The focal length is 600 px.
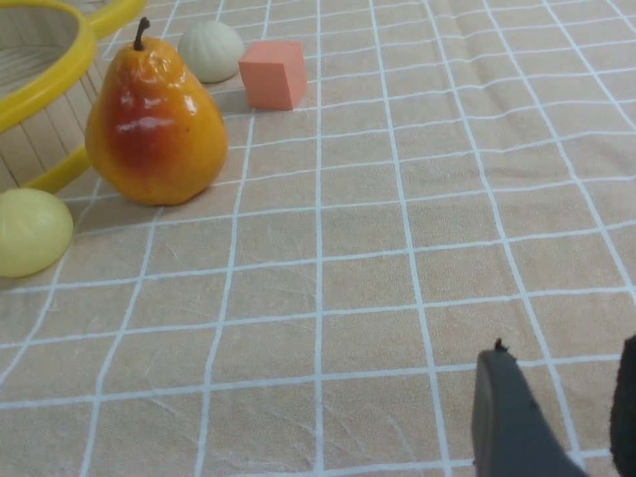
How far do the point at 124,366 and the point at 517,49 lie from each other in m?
0.36

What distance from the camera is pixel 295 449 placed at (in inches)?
9.30

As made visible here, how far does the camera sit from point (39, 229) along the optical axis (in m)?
0.33

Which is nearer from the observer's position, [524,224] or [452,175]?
[524,224]

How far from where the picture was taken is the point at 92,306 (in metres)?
0.31

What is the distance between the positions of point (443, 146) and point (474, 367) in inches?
6.59

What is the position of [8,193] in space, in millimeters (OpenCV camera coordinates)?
(-173, -25, 342)

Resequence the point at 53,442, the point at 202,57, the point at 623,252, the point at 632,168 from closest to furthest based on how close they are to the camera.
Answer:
the point at 53,442 < the point at 623,252 < the point at 632,168 < the point at 202,57

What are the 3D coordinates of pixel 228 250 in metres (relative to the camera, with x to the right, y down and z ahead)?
(-0.049, 0.007, 0.332)

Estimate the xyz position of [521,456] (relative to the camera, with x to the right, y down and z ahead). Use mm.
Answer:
(28, 30, 81)

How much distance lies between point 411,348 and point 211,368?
91 millimetres

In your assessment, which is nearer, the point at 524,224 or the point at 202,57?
the point at 524,224

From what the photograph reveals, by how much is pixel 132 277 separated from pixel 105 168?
0.207ft

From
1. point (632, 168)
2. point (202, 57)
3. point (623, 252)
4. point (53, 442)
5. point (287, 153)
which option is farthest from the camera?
point (202, 57)

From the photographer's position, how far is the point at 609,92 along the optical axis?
1.287ft

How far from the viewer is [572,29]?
1.523ft

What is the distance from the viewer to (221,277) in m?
0.32

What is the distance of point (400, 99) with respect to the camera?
42.5 centimetres

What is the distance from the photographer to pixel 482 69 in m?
0.44

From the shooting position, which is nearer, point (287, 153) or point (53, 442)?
point (53, 442)

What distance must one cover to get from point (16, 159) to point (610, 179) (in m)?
0.35

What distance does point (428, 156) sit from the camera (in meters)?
0.37

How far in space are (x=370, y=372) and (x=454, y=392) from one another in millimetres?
36
